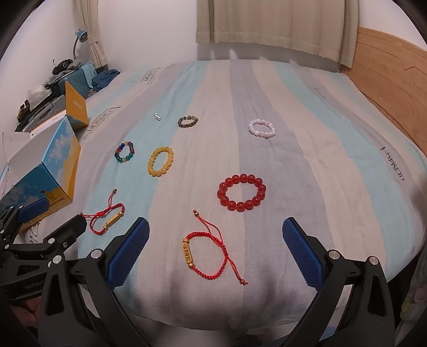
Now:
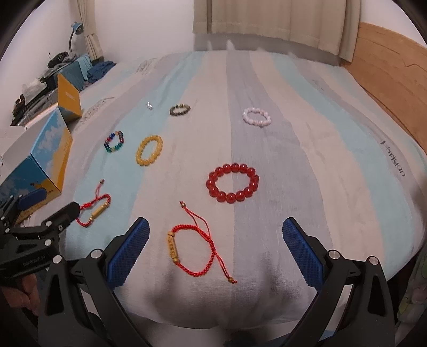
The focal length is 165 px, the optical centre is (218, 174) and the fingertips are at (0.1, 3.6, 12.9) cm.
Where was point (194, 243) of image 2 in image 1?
[208, 249]
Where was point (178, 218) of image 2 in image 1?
[192, 226]
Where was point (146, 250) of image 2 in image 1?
[161, 255]
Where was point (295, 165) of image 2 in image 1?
[299, 174]
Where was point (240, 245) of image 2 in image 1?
[251, 250]
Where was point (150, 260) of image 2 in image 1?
[166, 265]
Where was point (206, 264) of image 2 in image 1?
[219, 268]
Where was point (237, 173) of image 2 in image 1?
[246, 183]
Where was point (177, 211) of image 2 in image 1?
[191, 219]
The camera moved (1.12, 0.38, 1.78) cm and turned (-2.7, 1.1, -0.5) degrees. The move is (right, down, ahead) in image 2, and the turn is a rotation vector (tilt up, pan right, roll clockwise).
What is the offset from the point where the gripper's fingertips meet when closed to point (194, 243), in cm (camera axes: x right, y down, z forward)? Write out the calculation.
In image 1: (208, 249)
Lens distortion: too large to triangulate
Estimated depth ≈ 18.8 cm
Right of the camera ≈ -2.9 cm
Down from the camera ≈ 8.5 cm
From the fingertips = (right, down, depth) - fingertips = (-2.9, 8.5, 18.8) - (0.1, 3.6, 12.9) = (-3.0, 4.9, 5.9) cm
If I closed now, would that point be between the fingertips? no
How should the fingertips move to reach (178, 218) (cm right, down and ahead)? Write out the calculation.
In image 1: (192, 226)
Lens distortion: small
Corrected for the turn = (192, 226) rotated by (2.7, -1.1, 0.5) degrees = (189, 217)
Shift in x = 189 - 178 = 11 px
Pixels from centre = 189 - 218 = -29 px
Depth = (focal length × move right - pixels from centre × move ahead) / shift = (165 × 1.12 - (-29) × 1.78) / 11 = (184.8 - (-51.62)) / 11 = 236.42 / 11 = 21.5 cm
Right of the camera ≈ -5.4 cm
Down from the camera ≈ 6.1 cm
From the fingertips = (right, down, depth) - fingertips = (-5.4, 6.1, 21.5) - (0.1, 3.6, 12.9) = (-5.5, 2.5, 8.6) cm
If I closed now, would that point be between the fingertips? no
